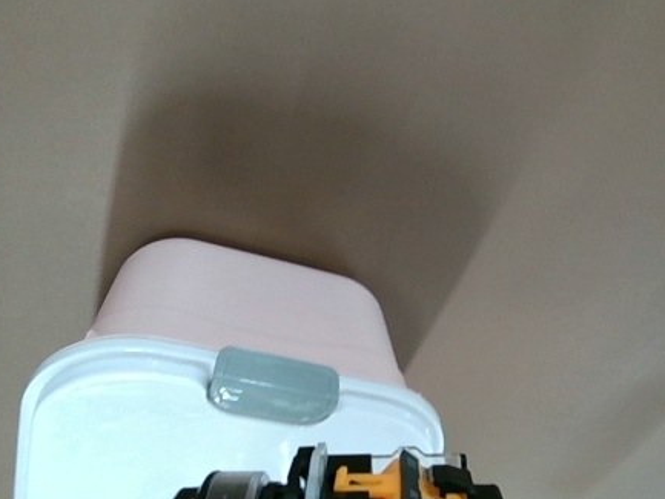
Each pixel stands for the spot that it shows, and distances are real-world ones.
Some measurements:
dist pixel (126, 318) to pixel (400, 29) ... 22.6 centimeters.
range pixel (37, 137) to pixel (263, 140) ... 13.8 centimeters.
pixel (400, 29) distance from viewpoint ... 35.6 centimeters.
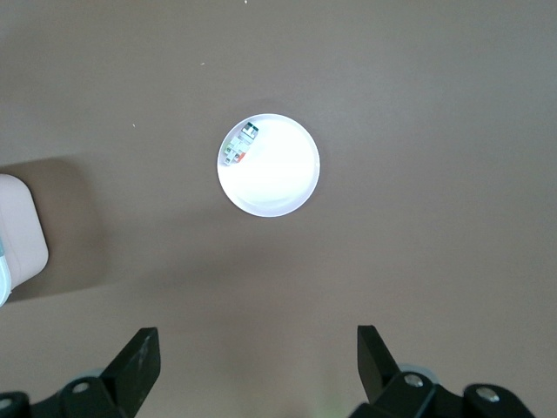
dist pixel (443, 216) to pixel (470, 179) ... 8.4 centimeters.
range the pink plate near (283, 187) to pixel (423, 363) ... 46.5 centimeters.
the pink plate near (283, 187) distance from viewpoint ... 62.8 centimeters.
